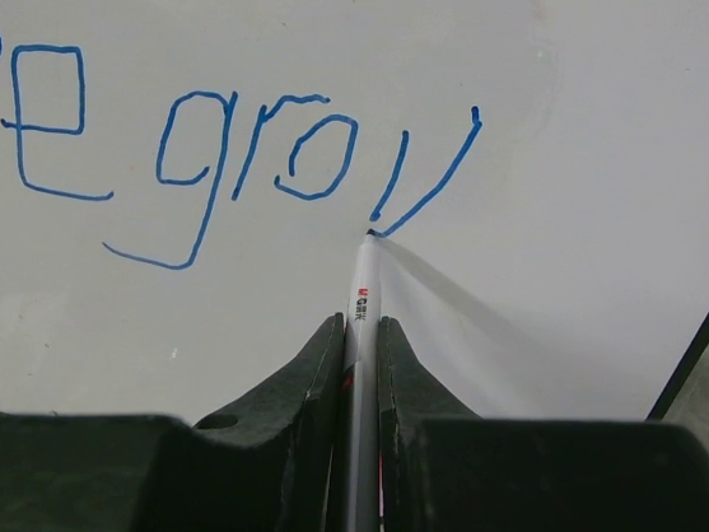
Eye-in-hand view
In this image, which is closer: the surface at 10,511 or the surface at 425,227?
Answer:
the surface at 10,511
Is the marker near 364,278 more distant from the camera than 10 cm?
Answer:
yes
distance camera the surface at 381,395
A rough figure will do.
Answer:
roughly 9 cm
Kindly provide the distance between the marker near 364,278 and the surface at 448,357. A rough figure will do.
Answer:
roughly 6 cm
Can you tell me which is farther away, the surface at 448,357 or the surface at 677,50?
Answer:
the surface at 448,357
